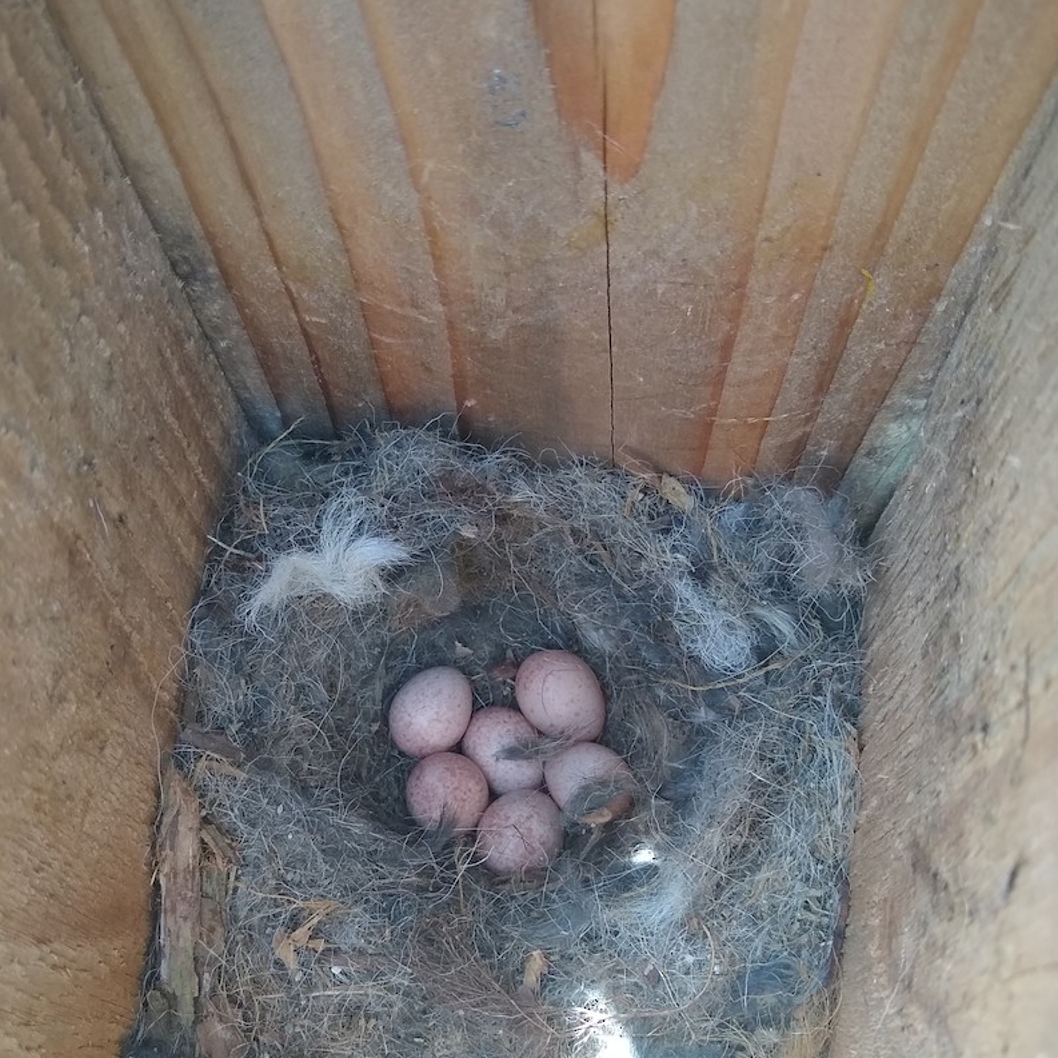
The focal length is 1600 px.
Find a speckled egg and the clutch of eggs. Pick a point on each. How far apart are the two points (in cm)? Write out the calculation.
Speckled egg: at (561, 695), depth ≈ 26.5 cm
Clutch of eggs: at (510, 759), depth ≈ 27.0 cm
Difference in the image plane ≈ 1.4 cm
Depth difference = 27.0 − 26.5 = 0.5 cm
Total distance = √(difference in the image plane² + depth difference²) = √(1.4² + 0.5²) = 1.5 cm
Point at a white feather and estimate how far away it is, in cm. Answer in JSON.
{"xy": [330, 566], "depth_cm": 25.5}
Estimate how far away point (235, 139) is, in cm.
20.2
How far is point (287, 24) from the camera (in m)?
0.189
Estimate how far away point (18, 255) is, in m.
0.191
